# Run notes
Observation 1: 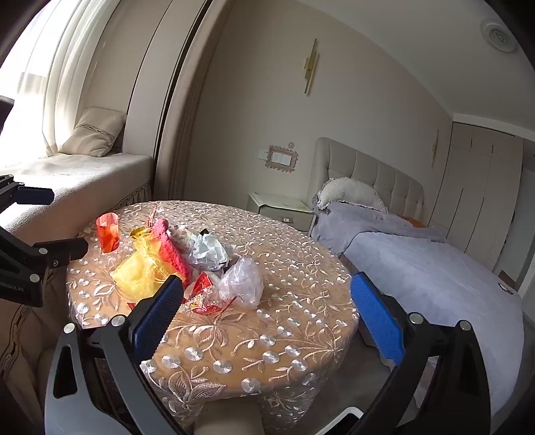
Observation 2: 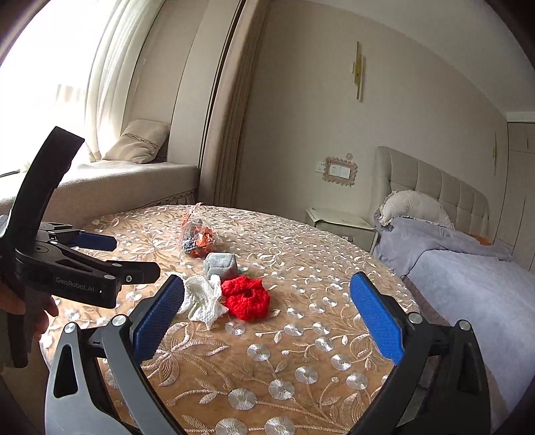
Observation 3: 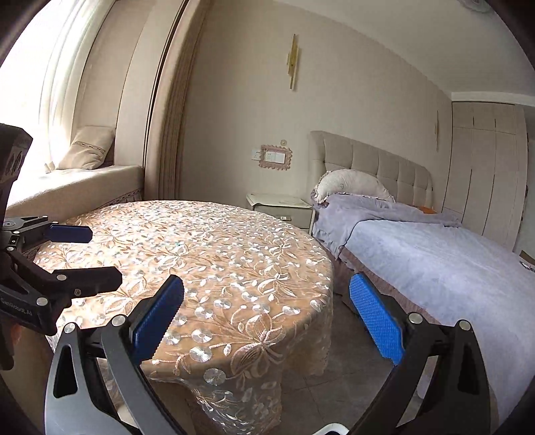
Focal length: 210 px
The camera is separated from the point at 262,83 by 4.8 feet.
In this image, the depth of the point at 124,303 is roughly 0.7 feet.
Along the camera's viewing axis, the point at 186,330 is 0.7 feet out.
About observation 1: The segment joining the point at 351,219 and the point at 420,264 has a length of 1.9 feet.
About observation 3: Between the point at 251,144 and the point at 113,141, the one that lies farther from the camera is the point at 251,144.
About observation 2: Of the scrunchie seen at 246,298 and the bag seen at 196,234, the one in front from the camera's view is the scrunchie.
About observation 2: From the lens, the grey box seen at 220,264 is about 1.0 feet away.
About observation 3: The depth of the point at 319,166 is 5.4 feet.
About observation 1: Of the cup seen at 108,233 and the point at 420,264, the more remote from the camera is the point at 420,264.
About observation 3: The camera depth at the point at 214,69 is 4.4 feet.
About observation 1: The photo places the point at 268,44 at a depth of 4.3 feet.
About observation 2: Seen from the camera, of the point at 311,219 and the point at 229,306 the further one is the point at 311,219.
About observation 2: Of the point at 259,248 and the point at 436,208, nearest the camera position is the point at 259,248.
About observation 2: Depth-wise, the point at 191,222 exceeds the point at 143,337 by 1.1 feet.
